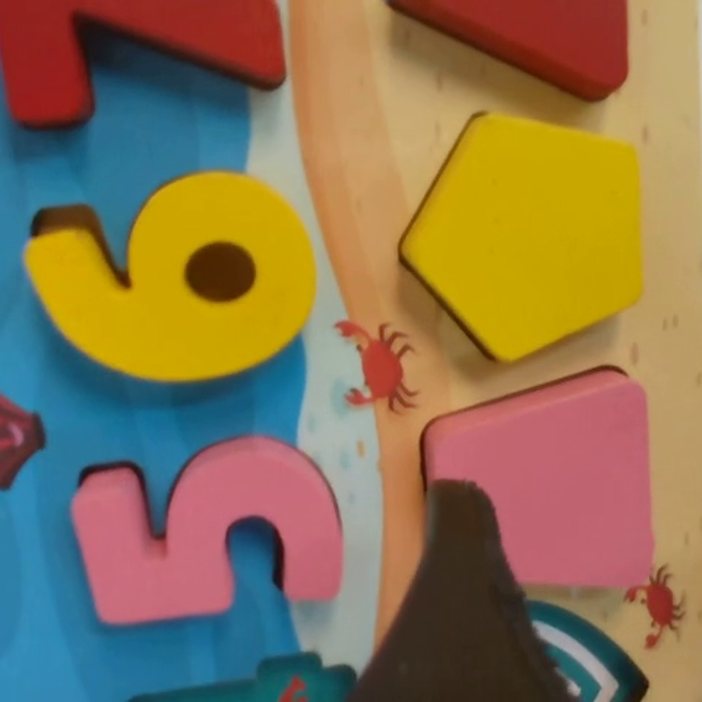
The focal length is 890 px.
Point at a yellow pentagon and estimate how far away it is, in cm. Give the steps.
Position in the image: (527, 233)
Endpoints: (478, 342), (595, 134)
Apparent span = √((595 − 478)² + (342 − 134)²) = 239 px
True span ≈ 3.4 cm
Distance from the camera = focal length × true span / apparent span = 890 × 3.4 / 239 = 12.7 cm
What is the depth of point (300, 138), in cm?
12.9
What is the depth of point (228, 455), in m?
0.131
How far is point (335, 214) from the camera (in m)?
0.132
